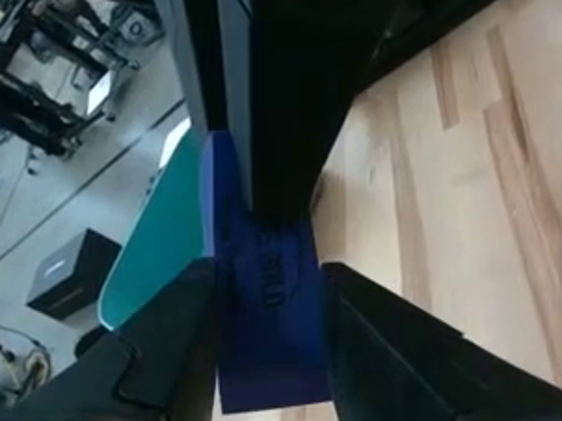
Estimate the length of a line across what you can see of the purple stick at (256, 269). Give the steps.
True span: about 1.8 cm
Opposite edges: (216, 274), (316, 264)
Apparent span = sqrt((316 - 216)^2 + (274 - 264)^2) = 100 px
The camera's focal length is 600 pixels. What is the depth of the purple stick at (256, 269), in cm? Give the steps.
Distance from the camera = focal length * true span / apparent span = 600 * 1.8 / 100 = 10.8 cm
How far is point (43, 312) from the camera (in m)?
3.131
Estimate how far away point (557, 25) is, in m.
0.379
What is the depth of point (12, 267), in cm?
425.7
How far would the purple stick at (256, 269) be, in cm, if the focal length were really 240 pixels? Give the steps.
Distance from the camera = focal length * true span / apparent span = 240 * 1.8 / 100 = 4.3 cm
